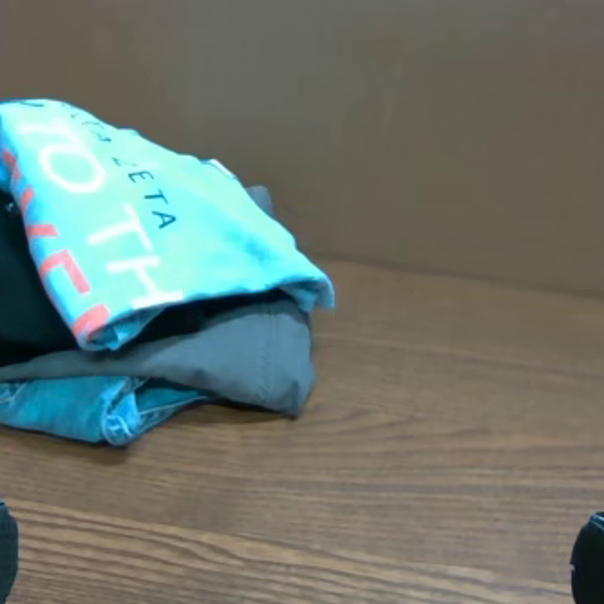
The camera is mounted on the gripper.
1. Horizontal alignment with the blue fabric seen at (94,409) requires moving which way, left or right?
Left.
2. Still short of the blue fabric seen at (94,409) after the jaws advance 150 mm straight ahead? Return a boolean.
True
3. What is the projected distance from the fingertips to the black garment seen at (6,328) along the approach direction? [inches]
Approx. 7.9 in.
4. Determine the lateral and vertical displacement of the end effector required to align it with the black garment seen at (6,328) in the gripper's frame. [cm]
Left: 15.3 cm, down: 6.2 cm.
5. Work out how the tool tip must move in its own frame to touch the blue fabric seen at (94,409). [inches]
Left: 4.4 in, down: 4.3 in, forward: 7.8 in.
